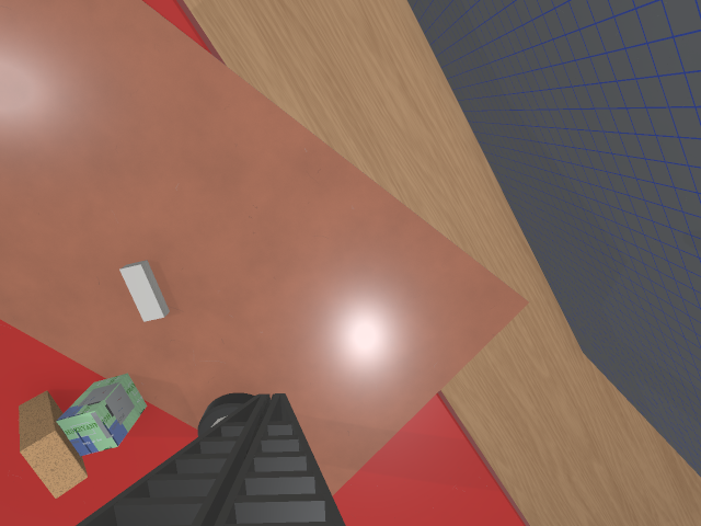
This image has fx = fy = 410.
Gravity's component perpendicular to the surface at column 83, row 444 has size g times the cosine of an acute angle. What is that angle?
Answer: 0°
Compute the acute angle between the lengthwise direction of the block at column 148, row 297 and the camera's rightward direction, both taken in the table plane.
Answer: 77°
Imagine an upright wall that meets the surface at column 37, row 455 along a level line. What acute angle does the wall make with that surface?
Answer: 47°
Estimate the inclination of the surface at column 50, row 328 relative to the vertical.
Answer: 90°
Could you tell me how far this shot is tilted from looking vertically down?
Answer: 20°
